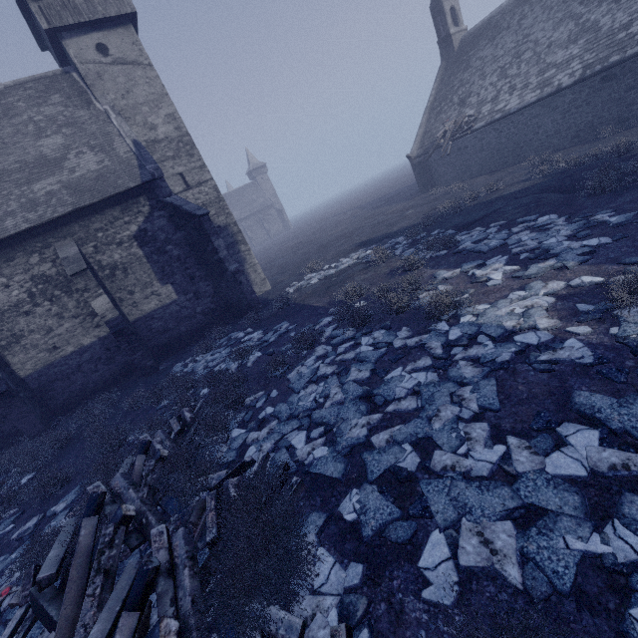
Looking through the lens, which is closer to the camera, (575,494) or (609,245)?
(575,494)

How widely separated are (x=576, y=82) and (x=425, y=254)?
43.9 feet

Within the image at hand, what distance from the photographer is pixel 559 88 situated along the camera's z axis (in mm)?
15977

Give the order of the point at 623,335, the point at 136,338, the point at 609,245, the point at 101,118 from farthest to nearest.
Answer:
1. the point at 101,118
2. the point at 136,338
3. the point at 609,245
4. the point at 623,335

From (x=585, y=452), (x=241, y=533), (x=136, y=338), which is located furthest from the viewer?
(x=136, y=338)

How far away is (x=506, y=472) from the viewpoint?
3.32m

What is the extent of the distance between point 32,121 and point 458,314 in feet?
60.5

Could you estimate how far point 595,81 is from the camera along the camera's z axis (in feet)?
49.1

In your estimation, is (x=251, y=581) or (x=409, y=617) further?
(x=251, y=581)

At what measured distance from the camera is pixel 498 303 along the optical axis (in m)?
6.18

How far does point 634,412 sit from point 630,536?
53.5 inches

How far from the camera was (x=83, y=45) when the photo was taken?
1379cm

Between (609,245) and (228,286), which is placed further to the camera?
(228,286)

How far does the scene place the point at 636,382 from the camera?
3615 millimetres

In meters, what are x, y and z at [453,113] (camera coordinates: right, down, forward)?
(9.52, -14.62, 22.66)

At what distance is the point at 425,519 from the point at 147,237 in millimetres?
14506

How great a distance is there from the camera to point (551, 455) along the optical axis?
3.23 metres

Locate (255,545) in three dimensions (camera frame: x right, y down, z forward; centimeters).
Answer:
(-66, 235, 331)

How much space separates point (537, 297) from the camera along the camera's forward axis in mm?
5852

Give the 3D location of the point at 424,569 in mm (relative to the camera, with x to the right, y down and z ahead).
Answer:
(940, 2241, 2852)

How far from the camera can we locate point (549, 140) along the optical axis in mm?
17609

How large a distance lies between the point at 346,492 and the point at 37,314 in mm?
14271

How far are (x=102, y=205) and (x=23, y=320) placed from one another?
5341 mm
